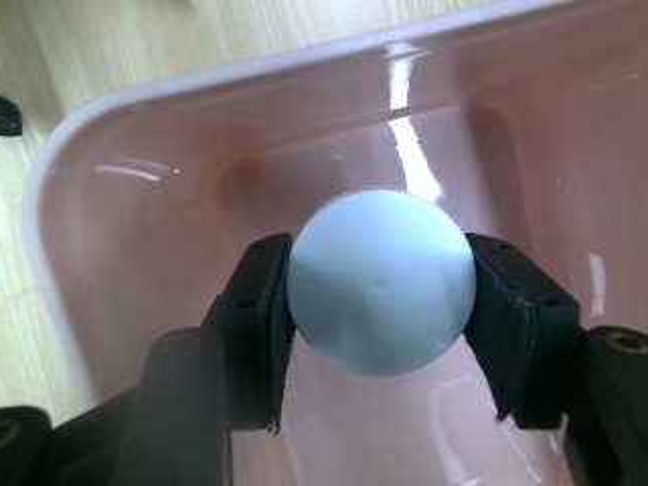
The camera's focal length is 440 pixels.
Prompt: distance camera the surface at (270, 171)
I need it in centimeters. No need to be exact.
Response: 21 cm

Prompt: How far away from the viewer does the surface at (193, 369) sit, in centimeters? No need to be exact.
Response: 6 cm

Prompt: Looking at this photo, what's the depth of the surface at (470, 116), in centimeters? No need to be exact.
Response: 20 cm

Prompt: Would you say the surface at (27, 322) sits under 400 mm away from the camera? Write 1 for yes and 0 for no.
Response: 1

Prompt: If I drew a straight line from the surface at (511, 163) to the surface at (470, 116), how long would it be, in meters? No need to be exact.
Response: 0.03 m

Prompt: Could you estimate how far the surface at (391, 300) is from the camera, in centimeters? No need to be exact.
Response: 9 cm

